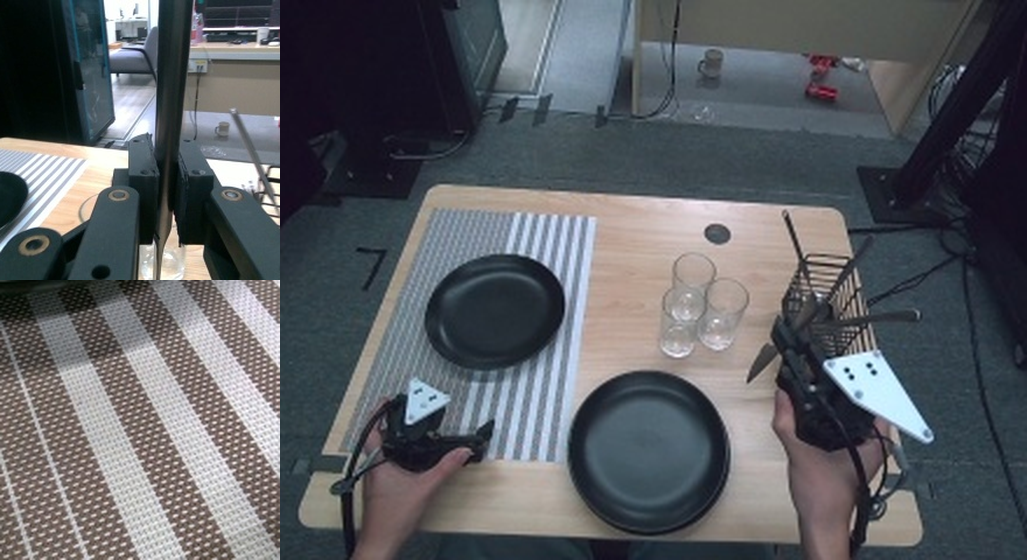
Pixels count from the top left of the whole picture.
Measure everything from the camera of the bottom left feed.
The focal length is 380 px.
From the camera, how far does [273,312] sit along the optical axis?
0.15 meters

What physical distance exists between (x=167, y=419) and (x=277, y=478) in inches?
1.39

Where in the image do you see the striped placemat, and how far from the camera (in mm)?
[125, 454], 109 mm

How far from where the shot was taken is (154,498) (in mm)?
103

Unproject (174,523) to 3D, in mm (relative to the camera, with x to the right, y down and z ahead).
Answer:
(9, 27, 99)

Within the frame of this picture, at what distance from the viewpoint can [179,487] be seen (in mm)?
105

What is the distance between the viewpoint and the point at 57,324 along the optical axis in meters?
0.13

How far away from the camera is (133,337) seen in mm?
133

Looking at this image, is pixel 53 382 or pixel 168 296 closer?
pixel 53 382

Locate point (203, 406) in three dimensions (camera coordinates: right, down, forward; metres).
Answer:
(0.019, -0.004, 0.120)

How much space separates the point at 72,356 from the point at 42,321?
0.02 meters

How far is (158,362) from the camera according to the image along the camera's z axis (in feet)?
0.42

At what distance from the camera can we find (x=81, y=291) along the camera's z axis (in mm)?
142

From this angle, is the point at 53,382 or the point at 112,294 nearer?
the point at 53,382

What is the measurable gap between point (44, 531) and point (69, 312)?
3.11 inches

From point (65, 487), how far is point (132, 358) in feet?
0.16

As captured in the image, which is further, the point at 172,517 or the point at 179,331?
the point at 179,331

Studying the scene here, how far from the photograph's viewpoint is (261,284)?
0.503ft
